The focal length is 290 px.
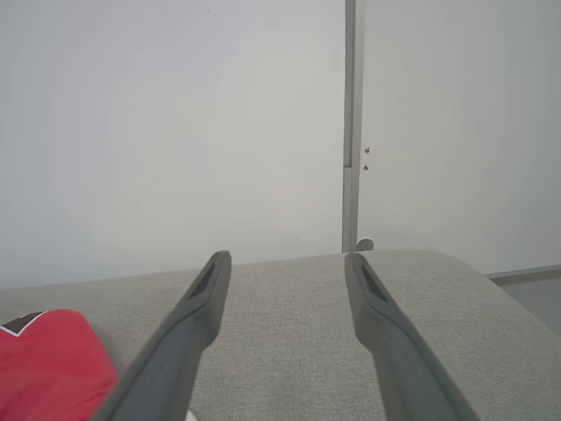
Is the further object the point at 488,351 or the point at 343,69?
the point at 343,69

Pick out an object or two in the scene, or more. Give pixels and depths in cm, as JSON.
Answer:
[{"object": "pale wall", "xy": [115, 128], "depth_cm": 50.6}]

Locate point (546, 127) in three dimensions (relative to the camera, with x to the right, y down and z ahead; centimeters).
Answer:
(65.0, -20.3, 68.2)

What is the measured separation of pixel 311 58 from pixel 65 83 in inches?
16.27

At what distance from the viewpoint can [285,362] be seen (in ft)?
0.92

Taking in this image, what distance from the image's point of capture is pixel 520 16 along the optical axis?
1.898 ft

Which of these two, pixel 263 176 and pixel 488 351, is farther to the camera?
pixel 263 176

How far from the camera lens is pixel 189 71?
49.0 cm

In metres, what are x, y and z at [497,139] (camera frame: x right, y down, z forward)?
(0.522, -0.171, 0.681)

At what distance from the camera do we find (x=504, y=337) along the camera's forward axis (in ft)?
0.99

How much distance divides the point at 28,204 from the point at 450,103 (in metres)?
0.88

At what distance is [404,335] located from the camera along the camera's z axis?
0.234 ft

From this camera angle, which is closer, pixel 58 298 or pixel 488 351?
pixel 488 351

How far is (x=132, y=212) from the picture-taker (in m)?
0.57

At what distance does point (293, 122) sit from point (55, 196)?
0.46 m

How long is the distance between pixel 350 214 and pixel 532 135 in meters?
0.49

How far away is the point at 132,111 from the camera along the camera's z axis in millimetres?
499

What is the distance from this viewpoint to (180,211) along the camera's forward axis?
58.1cm
